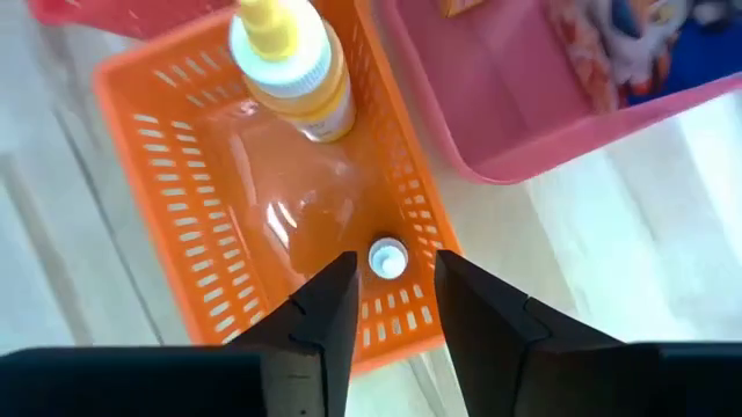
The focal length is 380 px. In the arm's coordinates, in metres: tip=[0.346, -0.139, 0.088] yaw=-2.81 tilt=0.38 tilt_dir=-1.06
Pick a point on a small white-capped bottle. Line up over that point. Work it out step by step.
Small white-capped bottle: pixel (388, 257)
Where the gripper would land: (403, 253)
Offset right in the picture ~ -0.007 m
Offset up in the picture ~ -0.002 m
Picture right, in the arm's axes = (cos(yaw), sin(yaw)) = (cos(-2.81), sin(-2.81)) = (-0.946, -0.326)
Picture up, in the arm's axes = (-sin(yaw), cos(yaw)) = (0.326, -0.946)
Move = offset right * picture right + offset up * picture up = -0.007 * (-0.946, -0.326) + (-0.002) * (0.326, -0.946) = (0.006, 0.004) m
New position = tip + move = (0.346, -0.139) + (0.006, 0.004) = (0.352, -0.135) m
Distance to move = sqrt(0.006**2 + 0.004**2) = 0.007 m
Already lined up (within 0.02 m)? 0.007 < 0.02, so yes
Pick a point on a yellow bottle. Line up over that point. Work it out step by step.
Yellow bottle: pixel (288, 60)
Where the gripper would land: (403, 253)
Offset right in the picture ~ -0.034 m
Offset up in the picture ~ 0.060 m
Picture right, in the arm's axes = (cos(yaw), sin(yaw)) = (cos(-2.81), sin(-2.81)) = (-0.946, -0.326)
Picture up, in the arm's axes = (-sin(yaw), cos(yaw)) = (0.326, -0.946)
Move = offset right * picture right + offset up * picture up = -0.034 * (-0.946, -0.326) + 0.060 * (0.326, -0.946) = (0.052, -0.046) m
New position = tip + move = (0.346, -0.139) + (0.052, -0.046) = (0.398, -0.185) m
Distance to move = sqrt(0.052**2 + (-0.046)**2) = 0.069 m
Already lined up (within 0.02 m)? 0.069 >= 0.02, so no
